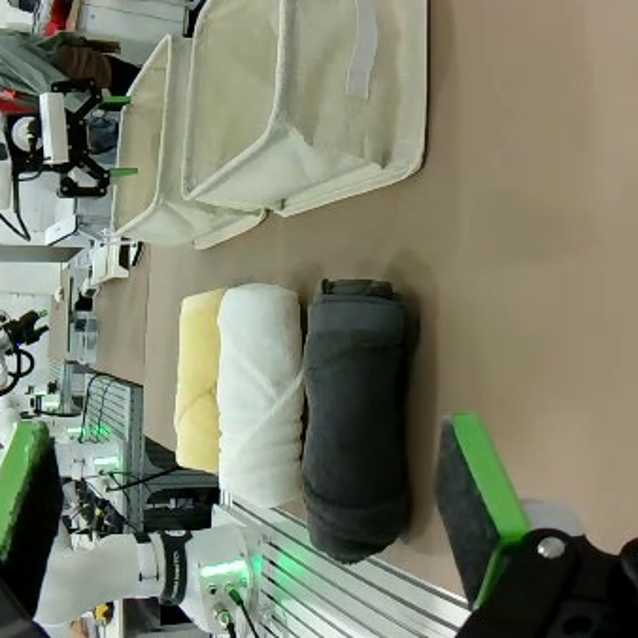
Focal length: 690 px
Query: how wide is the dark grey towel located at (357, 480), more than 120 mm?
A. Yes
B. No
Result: B
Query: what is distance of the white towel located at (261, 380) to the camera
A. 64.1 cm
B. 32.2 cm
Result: A
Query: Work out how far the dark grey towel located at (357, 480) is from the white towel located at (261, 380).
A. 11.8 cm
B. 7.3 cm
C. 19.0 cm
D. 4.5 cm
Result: C
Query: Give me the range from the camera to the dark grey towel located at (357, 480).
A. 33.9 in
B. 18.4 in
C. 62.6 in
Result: B
